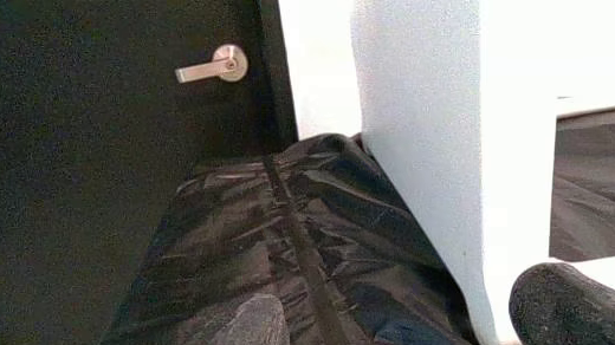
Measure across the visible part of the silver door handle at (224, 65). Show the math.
Physical size ≈ 10.4 cm
Endpoints: (193, 81), (245, 55)
Size in the image = √((245 − 193)² + (81 − 55)²) = 58 px
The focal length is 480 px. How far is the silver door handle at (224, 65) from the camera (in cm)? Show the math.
Distance = focal length × physical size / size in the image = 480 × 10.4 / 58 = 86.1 cm
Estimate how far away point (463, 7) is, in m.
0.254
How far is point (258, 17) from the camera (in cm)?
83.4
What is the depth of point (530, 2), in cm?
22.2
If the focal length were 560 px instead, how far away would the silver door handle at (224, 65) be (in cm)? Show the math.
Distance = focal length × physical size / size in the image = 560 × 10.4 / 58 = 100.4 cm
